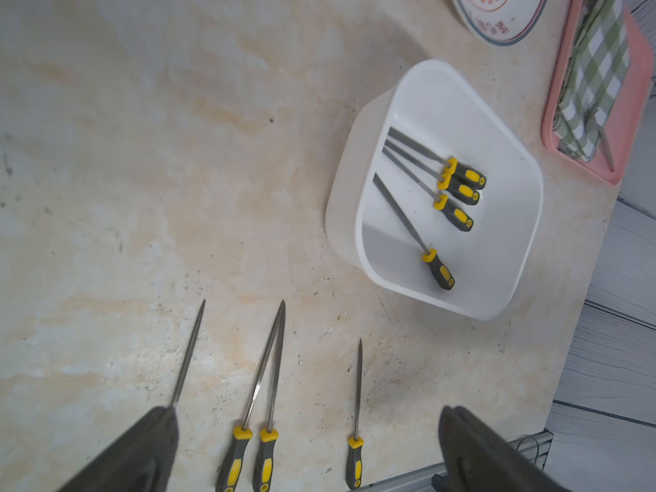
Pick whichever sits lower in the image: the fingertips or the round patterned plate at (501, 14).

The fingertips.

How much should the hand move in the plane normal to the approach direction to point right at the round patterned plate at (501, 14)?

Right: 8.7 inches, then up: 6.5 inches.

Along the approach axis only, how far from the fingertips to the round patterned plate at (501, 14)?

Approximately 12.5 inches.

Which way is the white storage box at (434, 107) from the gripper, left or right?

Right.

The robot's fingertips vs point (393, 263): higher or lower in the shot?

Lower.

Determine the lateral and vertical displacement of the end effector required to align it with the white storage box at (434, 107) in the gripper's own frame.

Right: 4.8 inches, then up: 3.2 inches.

